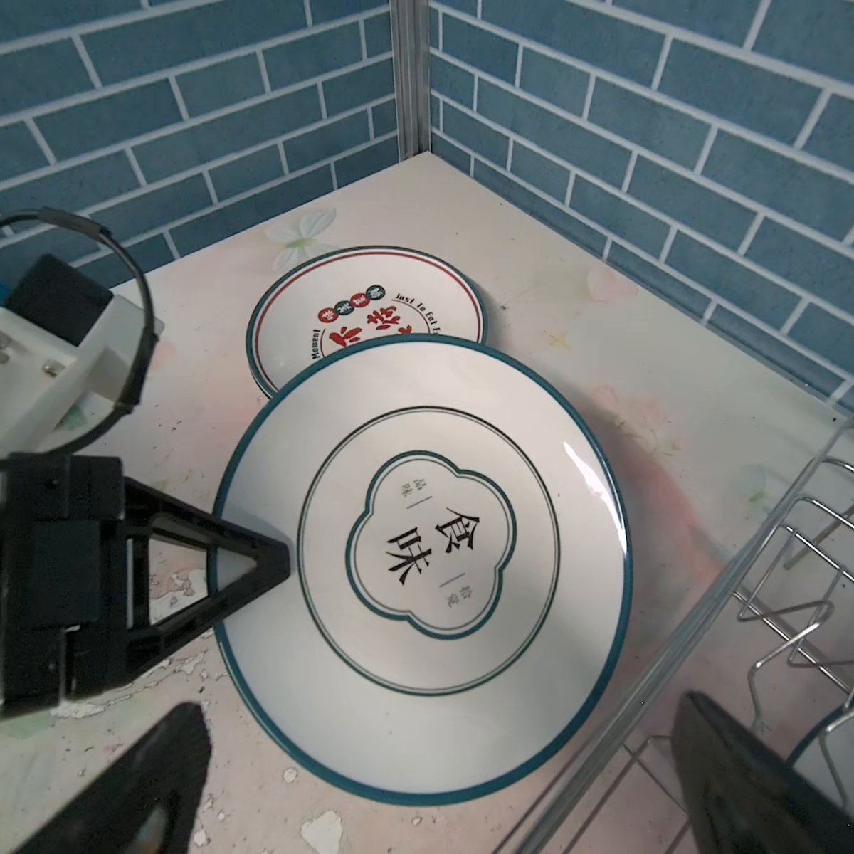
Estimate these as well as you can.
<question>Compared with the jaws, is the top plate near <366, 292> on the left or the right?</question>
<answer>left</answer>
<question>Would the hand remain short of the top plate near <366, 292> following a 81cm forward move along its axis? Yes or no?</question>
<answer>no</answer>
